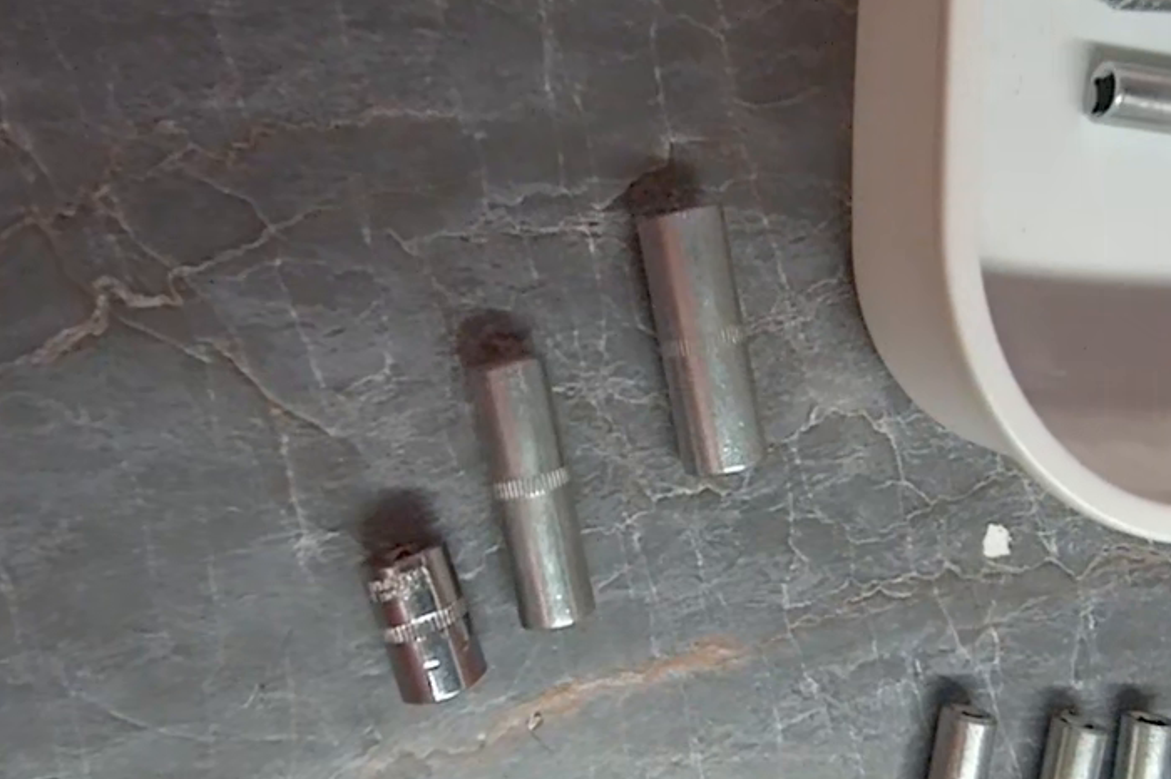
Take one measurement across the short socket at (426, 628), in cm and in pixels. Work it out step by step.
Real span ≈ 2.8 cm
Opposite edges: (399, 545), (449, 699)
Span in pixels = √((449 − 399)² + (699 − 545)²) = 162 px
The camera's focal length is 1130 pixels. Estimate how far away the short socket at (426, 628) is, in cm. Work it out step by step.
Depth = focal length × real span / span in pixels = 1130 × 2.8 / 162 = 19.5 cm
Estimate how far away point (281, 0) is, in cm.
20.1
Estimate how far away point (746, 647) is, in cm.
23.5
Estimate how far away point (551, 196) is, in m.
0.216
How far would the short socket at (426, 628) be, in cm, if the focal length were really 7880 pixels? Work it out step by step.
Depth = focal length × real span / span in pixels = 7880 × 2.8 / 162 = 136.2 cm
